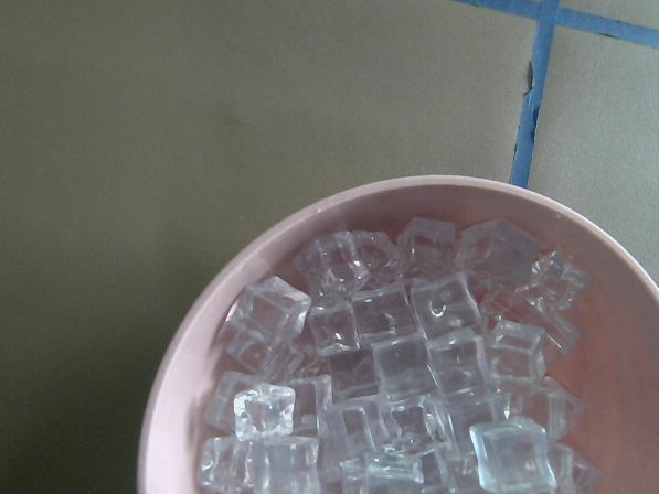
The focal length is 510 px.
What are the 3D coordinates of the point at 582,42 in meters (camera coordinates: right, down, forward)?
(0.141, -0.114, 0.284)

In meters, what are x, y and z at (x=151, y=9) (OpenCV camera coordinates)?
(-0.091, -0.122, 0.260)

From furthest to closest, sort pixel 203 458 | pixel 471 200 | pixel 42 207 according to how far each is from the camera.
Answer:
pixel 42 207 > pixel 203 458 > pixel 471 200

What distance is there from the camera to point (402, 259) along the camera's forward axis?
221 millimetres

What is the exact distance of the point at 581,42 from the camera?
11.18 inches

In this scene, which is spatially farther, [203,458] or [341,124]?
[341,124]

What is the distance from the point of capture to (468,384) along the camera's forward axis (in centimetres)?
21.1

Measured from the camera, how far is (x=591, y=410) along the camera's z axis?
0.234m

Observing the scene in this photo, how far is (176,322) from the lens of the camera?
26.4 cm

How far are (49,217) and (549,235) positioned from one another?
234mm

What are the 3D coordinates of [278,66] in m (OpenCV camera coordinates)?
(-0.027, -0.095, 0.267)

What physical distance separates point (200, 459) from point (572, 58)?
0.279m

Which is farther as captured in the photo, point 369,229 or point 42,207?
point 42,207

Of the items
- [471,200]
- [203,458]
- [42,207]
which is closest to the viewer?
[471,200]

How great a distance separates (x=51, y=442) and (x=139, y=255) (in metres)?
0.105

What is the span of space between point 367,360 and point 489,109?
156mm

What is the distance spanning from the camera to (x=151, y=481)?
0.168 metres

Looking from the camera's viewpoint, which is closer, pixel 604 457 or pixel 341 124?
pixel 604 457

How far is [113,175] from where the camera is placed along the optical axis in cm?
26.0

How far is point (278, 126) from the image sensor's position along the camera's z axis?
268 millimetres

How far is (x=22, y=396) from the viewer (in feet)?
0.842

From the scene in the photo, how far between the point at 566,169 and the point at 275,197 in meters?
0.163

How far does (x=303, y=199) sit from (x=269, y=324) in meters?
0.085
